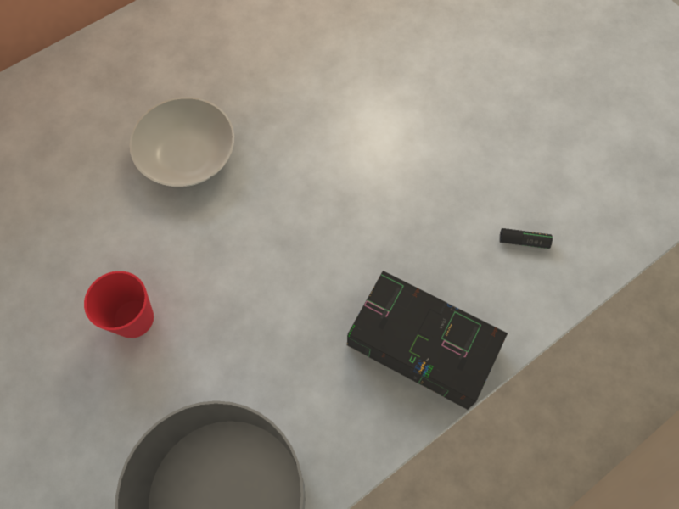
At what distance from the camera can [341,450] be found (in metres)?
0.827

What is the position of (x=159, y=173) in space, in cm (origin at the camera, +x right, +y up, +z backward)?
(-26.5, 11.9, -96.4)

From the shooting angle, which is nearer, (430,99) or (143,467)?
(143,467)

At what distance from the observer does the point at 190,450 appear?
2.696 ft

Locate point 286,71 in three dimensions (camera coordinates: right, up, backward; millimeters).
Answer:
(-85, 294, -1053)

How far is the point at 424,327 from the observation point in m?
0.829

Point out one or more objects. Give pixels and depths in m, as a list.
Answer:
- battery (525,238): 0.919 m
- box (426,339): 0.823 m

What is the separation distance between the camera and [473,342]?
2.697 feet

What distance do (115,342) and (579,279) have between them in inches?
25.28

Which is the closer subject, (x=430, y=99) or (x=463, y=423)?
(x=430, y=99)

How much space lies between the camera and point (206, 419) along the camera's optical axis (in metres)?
0.806

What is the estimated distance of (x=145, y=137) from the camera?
97.7cm

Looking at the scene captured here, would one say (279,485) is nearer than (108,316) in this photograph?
Yes

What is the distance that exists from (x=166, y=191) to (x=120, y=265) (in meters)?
0.129

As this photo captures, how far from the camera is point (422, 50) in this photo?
1.070 m

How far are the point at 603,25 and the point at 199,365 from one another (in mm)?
851

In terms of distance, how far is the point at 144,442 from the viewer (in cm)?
72.9

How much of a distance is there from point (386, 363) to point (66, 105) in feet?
2.097
